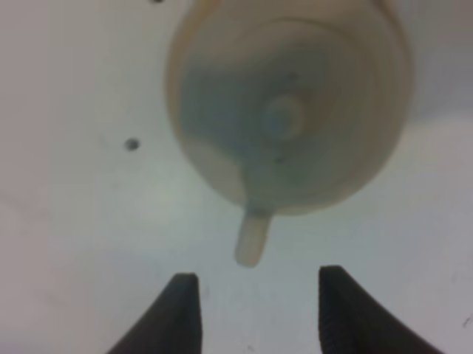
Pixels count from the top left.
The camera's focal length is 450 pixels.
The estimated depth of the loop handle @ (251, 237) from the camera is 23 cm.
